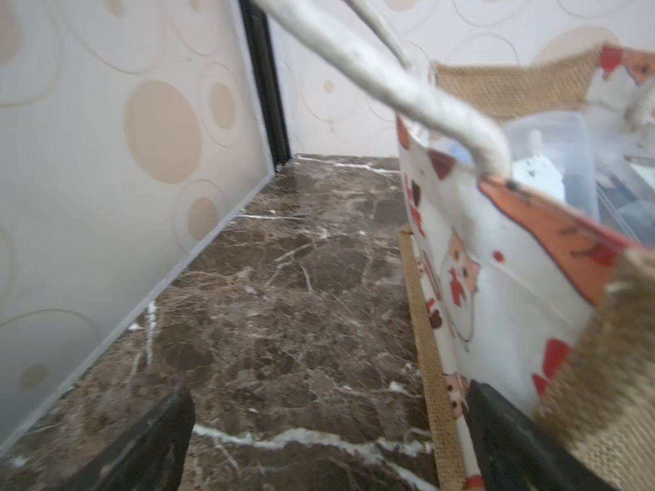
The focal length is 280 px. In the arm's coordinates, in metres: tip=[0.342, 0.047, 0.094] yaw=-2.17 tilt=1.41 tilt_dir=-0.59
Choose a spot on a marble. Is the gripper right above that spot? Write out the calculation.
Marble: at (280, 328)
Spot straight below the gripper: (340, 486)
Error right in the image ≈ -0.046 m
Error up in the image ≈ 0.096 m
Image right, in the arm's axes = (cos(yaw), sin(yaw)) = (cos(-2.17), sin(-2.17)) = (-0.564, -0.826)
Image up, in the arm's axes = (-sin(yaw), cos(yaw)) = (0.826, -0.564)
Move = error right · image right + error up · image up = -0.046 · (-0.564, -0.826) + 0.096 · (0.826, -0.564) = (0.105, -0.016) m
Target = tip + move = (0.342, 0.047) + (0.105, -0.016) = (0.447, 0.031) m
Distance to move = √(0.105² + (-0.016)²) = 0.106 m
Lined up (within 0.02 m)? 0.106 ≥ 0.02, so no
